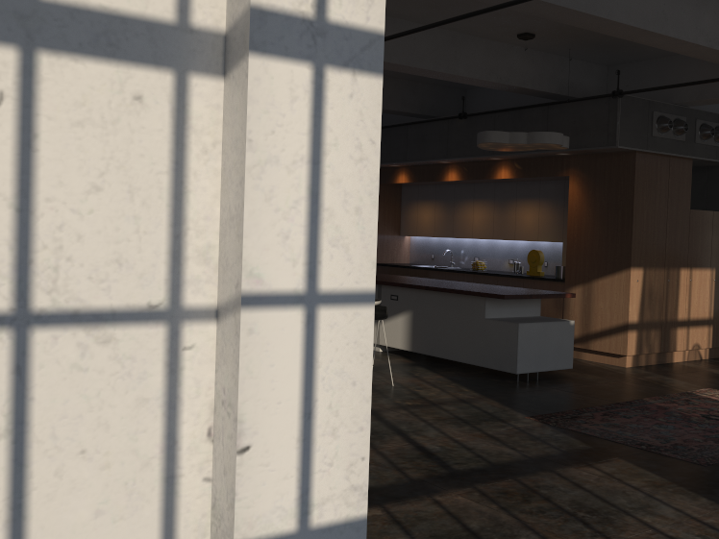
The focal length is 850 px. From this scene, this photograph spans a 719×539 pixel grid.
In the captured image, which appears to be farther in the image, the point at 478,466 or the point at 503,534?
the point at 478,466

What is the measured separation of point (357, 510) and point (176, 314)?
0.73 meters

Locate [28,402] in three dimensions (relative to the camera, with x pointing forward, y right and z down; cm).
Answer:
(198, -75, 30)

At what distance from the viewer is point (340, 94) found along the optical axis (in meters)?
2.24

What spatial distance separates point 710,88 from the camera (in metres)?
10.1

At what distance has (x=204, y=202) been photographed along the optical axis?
2188 millimetres

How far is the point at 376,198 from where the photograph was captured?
7.62 ft

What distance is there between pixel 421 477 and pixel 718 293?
7597 millimetres

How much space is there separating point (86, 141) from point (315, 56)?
1.99ft

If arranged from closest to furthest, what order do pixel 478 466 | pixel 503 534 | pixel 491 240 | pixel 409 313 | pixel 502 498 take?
pixel 503 534, pixel 502 498, pixel 478 466, pixel 409 313, pixel 491 240

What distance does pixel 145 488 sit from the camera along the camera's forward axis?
2146 millimetres

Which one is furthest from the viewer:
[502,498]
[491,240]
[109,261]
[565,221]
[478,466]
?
[491,240]

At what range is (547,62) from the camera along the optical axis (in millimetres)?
10765

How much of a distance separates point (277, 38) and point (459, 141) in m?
10.5

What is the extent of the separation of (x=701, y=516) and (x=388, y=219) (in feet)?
34.8

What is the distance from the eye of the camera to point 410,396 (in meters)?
8.30

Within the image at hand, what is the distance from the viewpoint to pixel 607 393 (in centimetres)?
873

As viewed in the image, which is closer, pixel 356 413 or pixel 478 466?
pixel 356 413

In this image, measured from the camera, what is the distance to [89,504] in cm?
207

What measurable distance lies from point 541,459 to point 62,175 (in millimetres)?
4788

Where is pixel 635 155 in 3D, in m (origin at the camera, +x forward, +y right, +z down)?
(10.37, 3.42, -1.42)

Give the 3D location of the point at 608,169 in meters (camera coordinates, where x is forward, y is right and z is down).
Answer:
(10.71, 3.19, -1.28)

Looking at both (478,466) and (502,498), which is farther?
(478,466)
